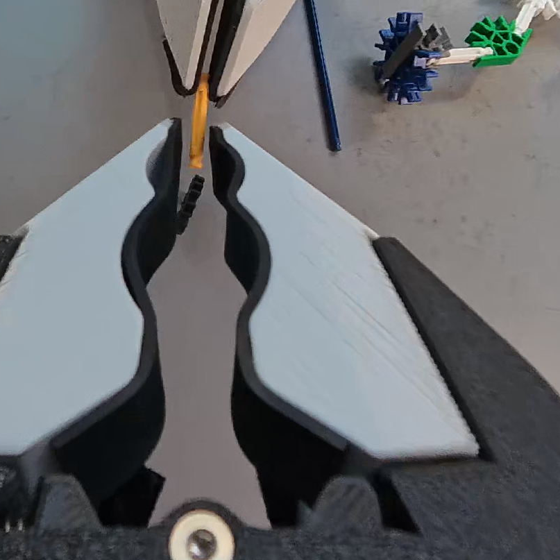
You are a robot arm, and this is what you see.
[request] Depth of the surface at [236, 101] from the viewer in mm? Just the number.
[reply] 227
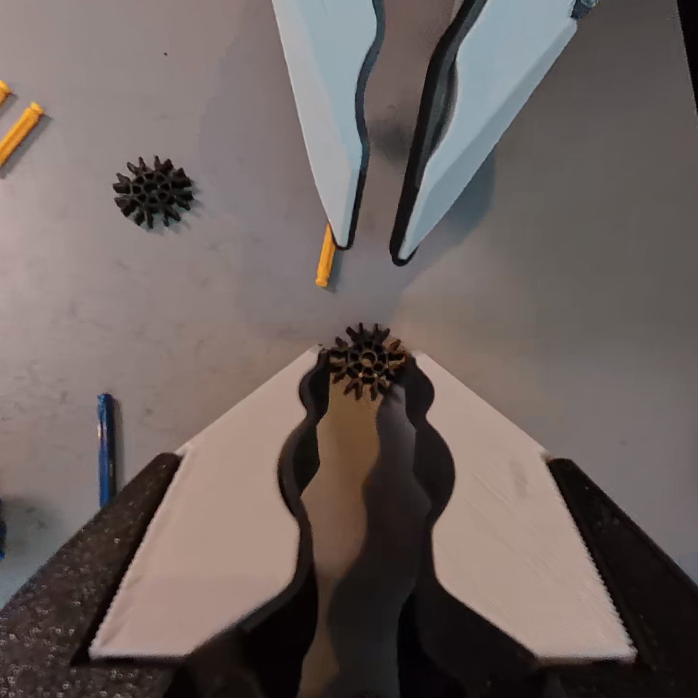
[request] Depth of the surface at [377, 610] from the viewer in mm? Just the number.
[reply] 133
